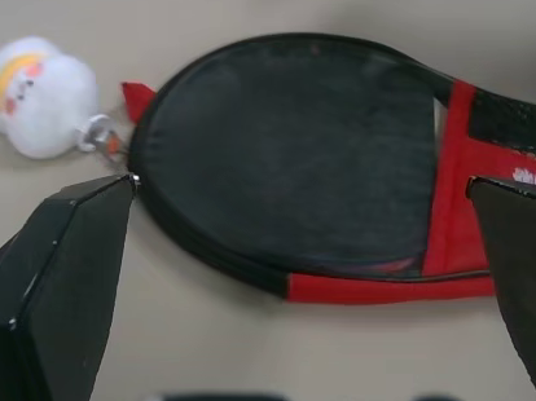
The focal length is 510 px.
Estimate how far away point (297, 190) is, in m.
0.247
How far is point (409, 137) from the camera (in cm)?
28.0
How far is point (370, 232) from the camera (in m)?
0.231
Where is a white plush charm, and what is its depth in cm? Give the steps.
Position in the image: (35, 91)
Opposite edges: (9, 140), (62, 54)
Span in the image = sqrt((62 - 9)**2 + (140 - 54)**2) = 101 px
Real span ~ 5.2 cm
Depth = focal length * real span / span in the image = 510 * 5.2 / 101 = 26.3 cm
